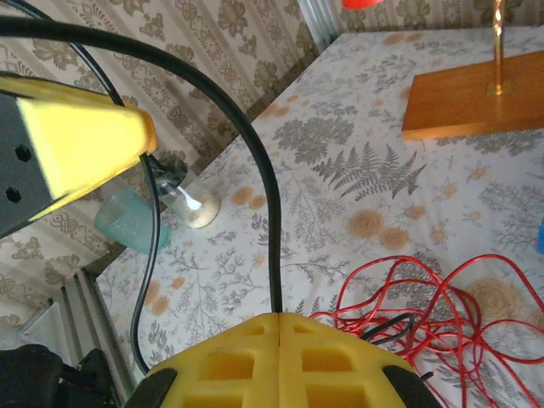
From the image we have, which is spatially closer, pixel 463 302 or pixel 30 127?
pixel 30 127

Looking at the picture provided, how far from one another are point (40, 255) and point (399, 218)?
60.0cm

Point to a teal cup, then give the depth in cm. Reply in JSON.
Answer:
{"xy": [127, 221], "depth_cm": 48.2}

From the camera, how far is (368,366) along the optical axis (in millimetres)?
63

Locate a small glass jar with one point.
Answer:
(191, 200)

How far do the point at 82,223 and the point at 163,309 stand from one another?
10.86 inches

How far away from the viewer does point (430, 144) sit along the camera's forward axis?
1.357ft

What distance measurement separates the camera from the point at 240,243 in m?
0.47

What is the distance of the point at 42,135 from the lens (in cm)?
11.0

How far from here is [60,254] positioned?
23.77 inches

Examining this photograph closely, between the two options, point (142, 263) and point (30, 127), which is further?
point (142, 263)

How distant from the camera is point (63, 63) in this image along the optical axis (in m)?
0.51

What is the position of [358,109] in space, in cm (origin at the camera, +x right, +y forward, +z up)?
(13.4, 52.8, 15.1)

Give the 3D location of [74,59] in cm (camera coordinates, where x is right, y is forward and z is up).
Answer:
(-31.6, 51.9, 22.7)

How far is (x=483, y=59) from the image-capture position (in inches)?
18.24

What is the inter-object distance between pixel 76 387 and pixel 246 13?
67.5 centimetres

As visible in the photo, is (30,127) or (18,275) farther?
(18,275)

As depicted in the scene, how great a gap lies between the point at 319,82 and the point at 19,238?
60.1 centimetres

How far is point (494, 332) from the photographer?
0.26 m
